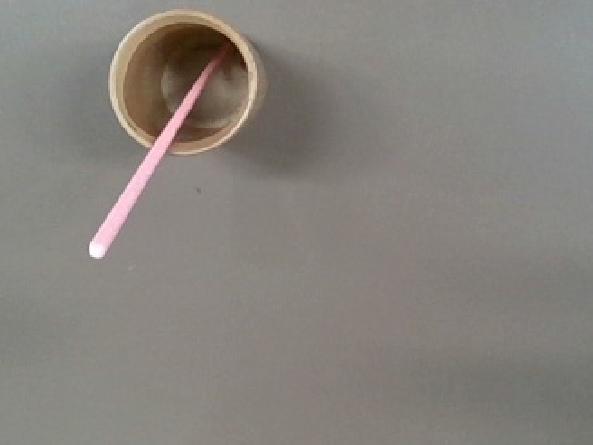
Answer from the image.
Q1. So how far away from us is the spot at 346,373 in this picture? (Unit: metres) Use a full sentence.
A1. From the viewpoint of this photo, the spot at 346,373 is 0.557 m away.

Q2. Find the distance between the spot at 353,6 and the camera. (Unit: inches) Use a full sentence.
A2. From the viewpoint of this photo, the spot at 353,6 is 19.8 in away.

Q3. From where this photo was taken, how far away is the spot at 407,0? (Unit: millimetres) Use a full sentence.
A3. The spot at 407,0 sits 500 mm from the camera.

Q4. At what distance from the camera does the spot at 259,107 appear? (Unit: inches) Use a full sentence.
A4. The camera is separated from the spot at 259,107 by 20.2 in.

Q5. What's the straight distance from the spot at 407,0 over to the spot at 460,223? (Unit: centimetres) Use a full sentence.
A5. distance from the spot at 407,0 to the spot at 460,223 is roughly 16.6 cm

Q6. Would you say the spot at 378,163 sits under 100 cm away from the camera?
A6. yes

